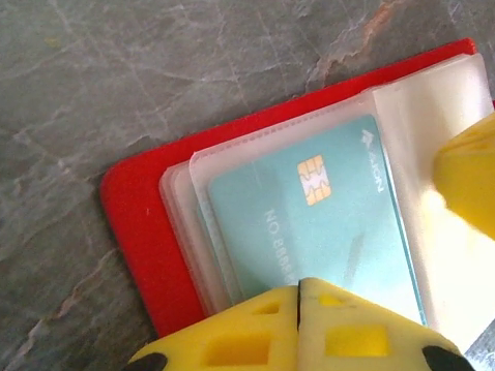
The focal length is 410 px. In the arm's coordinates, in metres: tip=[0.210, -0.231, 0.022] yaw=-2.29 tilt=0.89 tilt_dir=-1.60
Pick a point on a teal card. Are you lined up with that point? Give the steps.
Teal card: at (316, 213)
Going straight down, the gripper lands at: (267, 290)
Offset right in the picture ≈ 0.006 m
Offset up in the picture ≈ 0.020 m
Picture right, in the arm's axes = (cos(yaw), sin(yaw)) = (cos(-2.29), sin(-2.29)) = (-0.659, -0.752)
Picture up, in the arm's axes = (-sin(yaw), cos(yaw)) = (0.752, -0.659)
Move = offset right × picture right + offset up × picture up = 0.006 × (-0.659, -0.752) + 0.020 × (0.752, -0.659) = (0.011, -0.018) m
Target = tip + move = (0.210, -0.231) + (0.011, -0.018) = (0.221, -0.249) m
Distance to move = √(0.011² + (-0.018)²) = 0.021 m
Lined up (within 0.02 m)? 0.021 ≥ 0.02, so no
